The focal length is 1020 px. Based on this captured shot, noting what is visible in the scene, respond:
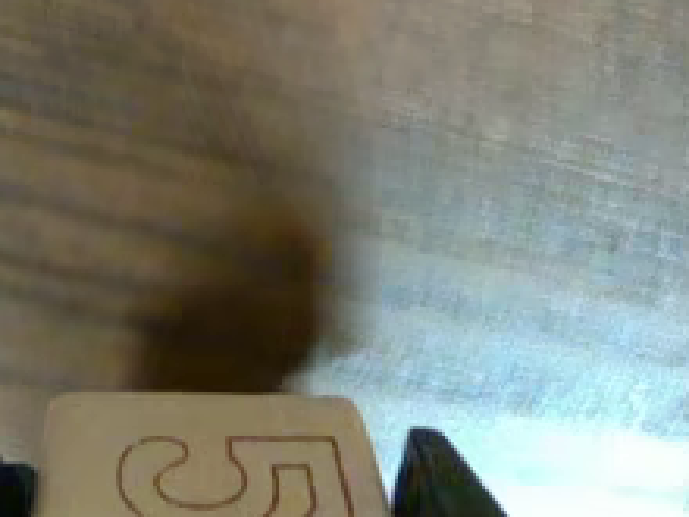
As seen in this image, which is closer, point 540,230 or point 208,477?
point 208,477

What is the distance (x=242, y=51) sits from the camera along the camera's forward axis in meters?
0.095

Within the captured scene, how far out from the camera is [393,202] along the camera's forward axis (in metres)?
0.104

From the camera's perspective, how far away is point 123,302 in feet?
0.342

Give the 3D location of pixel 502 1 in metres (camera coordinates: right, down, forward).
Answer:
(0.015, -0.024, 0.097)

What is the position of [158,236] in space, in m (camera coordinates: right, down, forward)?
(-0.019, -0.002, 0.102)

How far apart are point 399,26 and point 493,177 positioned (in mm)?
18

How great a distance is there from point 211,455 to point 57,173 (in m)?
0.032

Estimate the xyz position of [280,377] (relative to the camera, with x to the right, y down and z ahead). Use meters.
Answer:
(-0.007, 0.012, 0.111)

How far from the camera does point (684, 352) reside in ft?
0.383

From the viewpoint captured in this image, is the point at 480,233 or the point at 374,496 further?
the point at 480,233

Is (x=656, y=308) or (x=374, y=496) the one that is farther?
(x=656, y=308)

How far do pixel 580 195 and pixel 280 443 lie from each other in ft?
0.133

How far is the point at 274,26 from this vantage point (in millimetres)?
95

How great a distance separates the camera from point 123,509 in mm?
81

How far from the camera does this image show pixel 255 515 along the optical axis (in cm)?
8.2

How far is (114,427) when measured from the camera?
0.090m

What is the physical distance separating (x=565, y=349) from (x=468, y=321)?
0.011 meters

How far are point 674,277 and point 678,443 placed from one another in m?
0.021

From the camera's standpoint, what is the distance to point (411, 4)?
0.315ft
